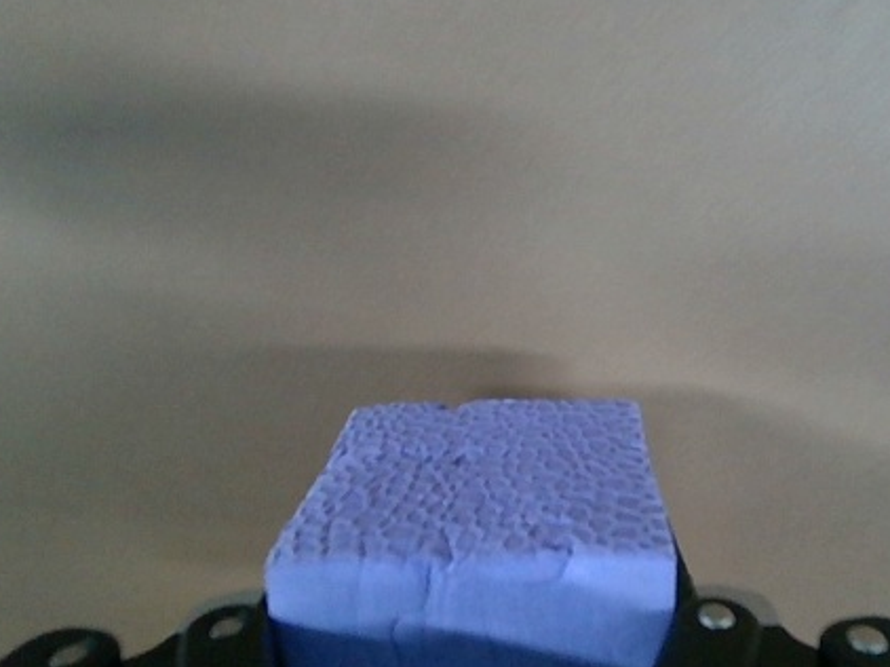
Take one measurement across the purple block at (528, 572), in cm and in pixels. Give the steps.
Actual size ≈ 5.8 cm
Endpoints: (266, 572), (675, 572)
Size in pixels = 675 - 266 = 409 px
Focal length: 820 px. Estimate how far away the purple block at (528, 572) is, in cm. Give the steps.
Distance = focal length * actual size / size in pixels = 820 * 5.8 / 409 = 11.6 cm
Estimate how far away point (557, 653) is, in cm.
11.6
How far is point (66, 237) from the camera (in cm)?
21.1
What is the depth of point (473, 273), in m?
0.205
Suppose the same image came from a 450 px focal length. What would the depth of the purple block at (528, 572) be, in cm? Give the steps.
Distance = focal length * actual size / size in pixels = 450 * 5.8 / 409 = 6.4 cm
